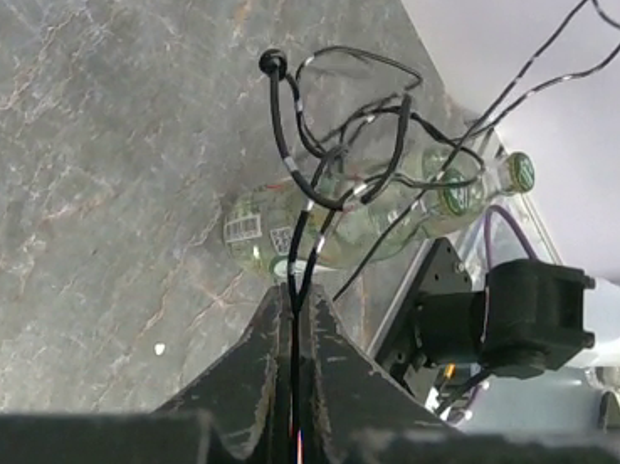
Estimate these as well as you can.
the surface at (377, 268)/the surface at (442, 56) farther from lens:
surface at (442, 56)
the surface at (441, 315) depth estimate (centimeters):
57.3
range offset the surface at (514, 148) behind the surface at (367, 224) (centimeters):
42.1
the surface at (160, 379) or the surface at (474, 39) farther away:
surface at (474, 39)
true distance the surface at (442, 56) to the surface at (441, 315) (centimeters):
31.6
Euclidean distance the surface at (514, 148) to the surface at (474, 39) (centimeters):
15.2
